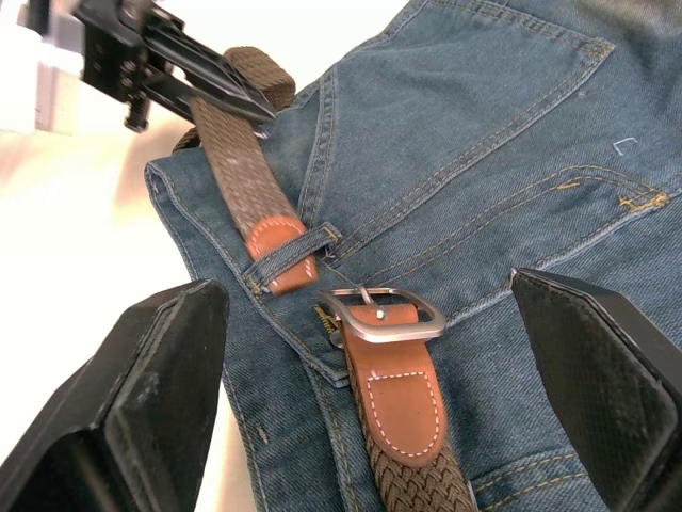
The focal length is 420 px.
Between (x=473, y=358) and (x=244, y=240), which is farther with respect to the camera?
(x=244, y=240)

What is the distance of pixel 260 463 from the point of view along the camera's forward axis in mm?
156

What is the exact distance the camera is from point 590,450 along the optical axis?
0.073 metres

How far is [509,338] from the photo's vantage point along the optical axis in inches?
6.63

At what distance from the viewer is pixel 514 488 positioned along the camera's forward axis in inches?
5.36

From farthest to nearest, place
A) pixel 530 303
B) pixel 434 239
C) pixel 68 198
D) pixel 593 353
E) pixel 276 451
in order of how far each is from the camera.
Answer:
1. pixel 68 198
2. pixel 434 239
3. pixel 276 451
4. pixel 530 303
5. pixel 593 353

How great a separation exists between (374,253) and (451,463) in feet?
0.335

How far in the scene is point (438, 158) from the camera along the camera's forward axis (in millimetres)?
238

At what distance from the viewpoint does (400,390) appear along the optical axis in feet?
0.486

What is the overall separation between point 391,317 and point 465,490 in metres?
0.063

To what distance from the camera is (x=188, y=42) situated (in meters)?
0.241

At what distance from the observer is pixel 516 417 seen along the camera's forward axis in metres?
0.149

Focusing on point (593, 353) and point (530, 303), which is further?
point (530, 303)

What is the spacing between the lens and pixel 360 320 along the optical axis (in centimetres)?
15.6

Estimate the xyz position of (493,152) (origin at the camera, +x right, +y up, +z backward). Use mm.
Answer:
(84, 54, -232)

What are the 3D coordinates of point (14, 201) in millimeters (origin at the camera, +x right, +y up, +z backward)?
(-282, 42, -355)

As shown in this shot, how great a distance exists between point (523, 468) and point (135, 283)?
0.234m

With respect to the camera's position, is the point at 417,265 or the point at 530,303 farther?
the point at 417,265

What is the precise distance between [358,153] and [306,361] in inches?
5.36

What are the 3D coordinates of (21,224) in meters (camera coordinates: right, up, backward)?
(-0.259, 0.020, -0.334)

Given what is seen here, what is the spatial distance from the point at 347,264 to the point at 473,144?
0.338 ft

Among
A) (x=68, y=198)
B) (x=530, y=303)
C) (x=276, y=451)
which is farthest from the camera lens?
(x=68, y=198)

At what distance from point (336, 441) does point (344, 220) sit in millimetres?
115
